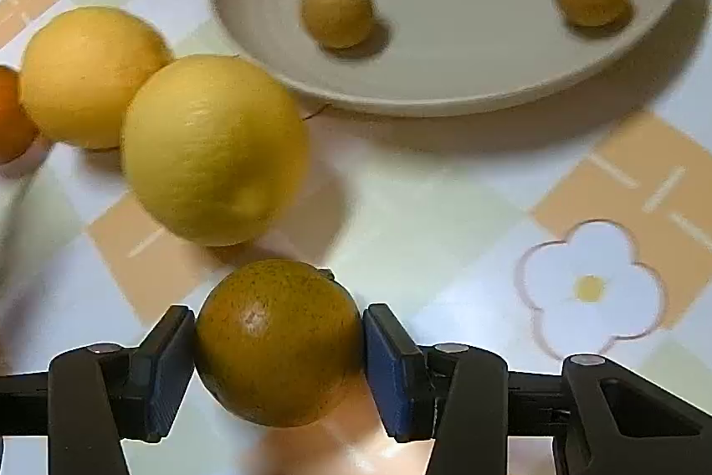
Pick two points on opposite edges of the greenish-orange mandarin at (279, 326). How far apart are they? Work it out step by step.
True span ~ 3.8 cm
Edges: (279, 257), (279, 428)
Apparent span = 428 - 257 = 171 px
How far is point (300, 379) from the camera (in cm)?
12.4
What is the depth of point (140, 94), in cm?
18.6
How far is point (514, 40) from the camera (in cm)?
20.3
